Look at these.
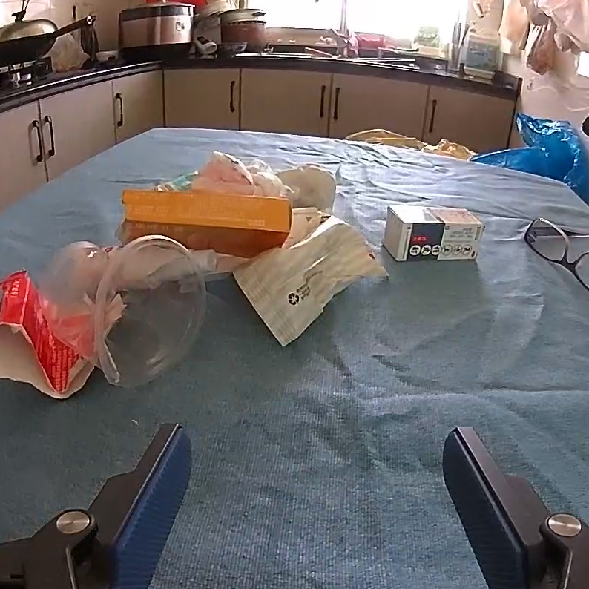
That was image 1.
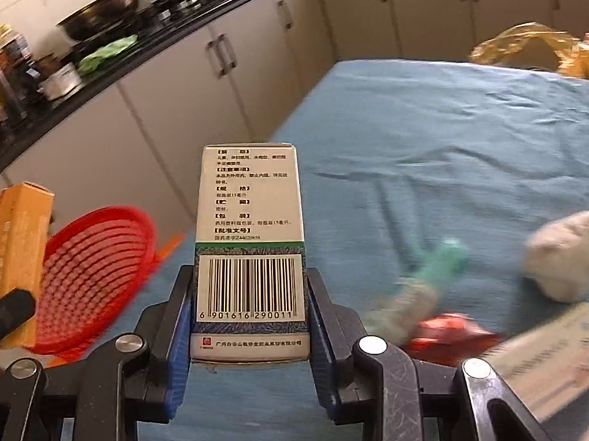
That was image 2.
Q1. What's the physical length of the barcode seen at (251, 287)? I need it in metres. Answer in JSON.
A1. {"value_m": 0.031}

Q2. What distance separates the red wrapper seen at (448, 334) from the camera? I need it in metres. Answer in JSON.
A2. {"value_m": 0.144}

